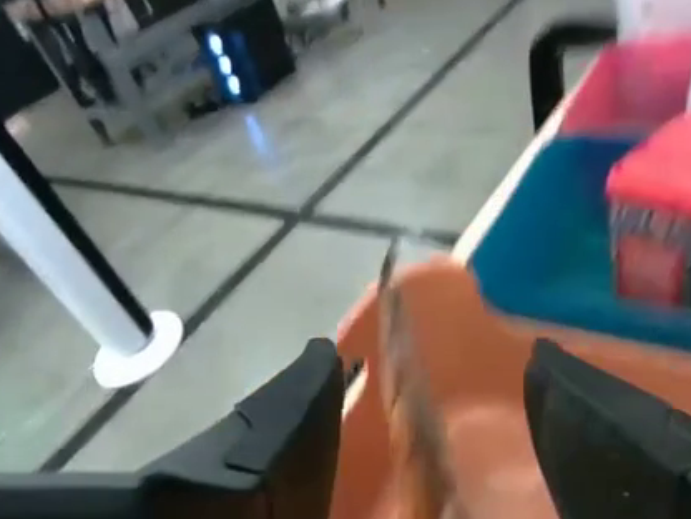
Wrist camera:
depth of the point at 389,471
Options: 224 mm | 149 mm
224 mm

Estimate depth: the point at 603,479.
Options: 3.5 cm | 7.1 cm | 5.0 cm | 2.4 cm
7.1 cm

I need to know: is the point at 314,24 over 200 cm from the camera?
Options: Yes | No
Yes

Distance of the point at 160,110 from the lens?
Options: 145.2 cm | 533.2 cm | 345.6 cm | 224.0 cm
345.6 cm

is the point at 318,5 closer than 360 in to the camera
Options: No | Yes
Yes

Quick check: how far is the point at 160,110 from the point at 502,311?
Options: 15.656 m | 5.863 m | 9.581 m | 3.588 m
3.588 m

